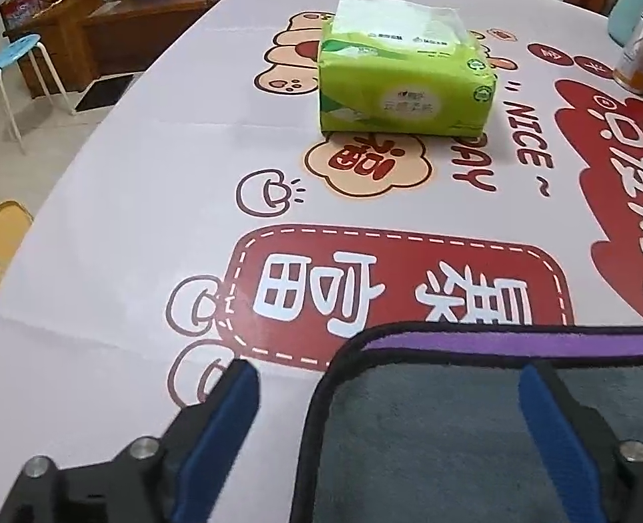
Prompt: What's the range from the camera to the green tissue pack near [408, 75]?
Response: 26.9 centimetres.

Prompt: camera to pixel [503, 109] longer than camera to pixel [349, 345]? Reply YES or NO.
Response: YES.

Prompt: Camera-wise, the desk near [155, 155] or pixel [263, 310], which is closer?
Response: Pixel [263, 310].

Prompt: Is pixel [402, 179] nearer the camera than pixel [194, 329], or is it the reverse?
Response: Pixel [194, 329].

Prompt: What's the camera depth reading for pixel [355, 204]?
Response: 27.6 centimetres.

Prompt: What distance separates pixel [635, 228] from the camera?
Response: 25.8 centimetres.

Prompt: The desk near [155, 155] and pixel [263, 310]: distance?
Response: 17.8 centimetres.

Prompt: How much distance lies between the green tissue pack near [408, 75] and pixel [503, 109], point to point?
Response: 13.1 centimetres.

